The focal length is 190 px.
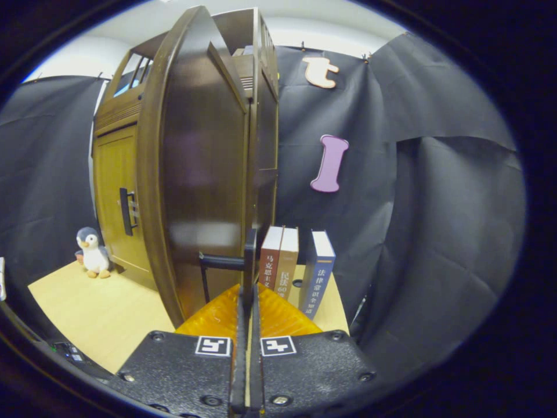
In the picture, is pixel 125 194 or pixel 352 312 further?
pixel 352 312

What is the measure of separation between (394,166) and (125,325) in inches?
51.83

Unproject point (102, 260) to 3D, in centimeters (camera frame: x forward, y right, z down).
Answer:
(45.3, -67.6, 23.1)

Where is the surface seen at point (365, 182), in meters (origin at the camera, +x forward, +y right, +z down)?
(0.850, 0.442, -0.152)

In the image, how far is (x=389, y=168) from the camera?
2.714 feet

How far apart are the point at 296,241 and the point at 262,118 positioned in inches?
12.82

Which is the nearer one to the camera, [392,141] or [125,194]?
[125,194]

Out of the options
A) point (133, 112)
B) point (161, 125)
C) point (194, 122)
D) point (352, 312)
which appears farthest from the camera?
point (352, 312)

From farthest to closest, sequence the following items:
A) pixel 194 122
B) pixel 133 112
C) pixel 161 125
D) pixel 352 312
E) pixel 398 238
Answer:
pixel 352 312 → pixel 398 238 → pixel 133 112 → pixel 194 122 → pixel 161 125

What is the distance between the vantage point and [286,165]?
2.699 ft

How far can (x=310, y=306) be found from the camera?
1.333ft

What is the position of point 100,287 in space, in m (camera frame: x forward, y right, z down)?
(0.381, -0.643, 0.335)

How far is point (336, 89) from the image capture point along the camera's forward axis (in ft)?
2.44

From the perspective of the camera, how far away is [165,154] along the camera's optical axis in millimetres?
78

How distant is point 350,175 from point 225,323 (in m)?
0.89

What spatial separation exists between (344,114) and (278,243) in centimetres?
79.8

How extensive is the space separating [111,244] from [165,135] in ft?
2.14

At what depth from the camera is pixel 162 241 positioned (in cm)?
8.1

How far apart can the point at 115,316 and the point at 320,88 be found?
134.5 cm

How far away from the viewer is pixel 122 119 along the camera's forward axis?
309 mm

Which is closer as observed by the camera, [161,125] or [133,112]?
[161,125]

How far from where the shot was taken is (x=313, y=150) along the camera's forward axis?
0.81 meters

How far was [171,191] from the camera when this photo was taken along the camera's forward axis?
8.9 cm
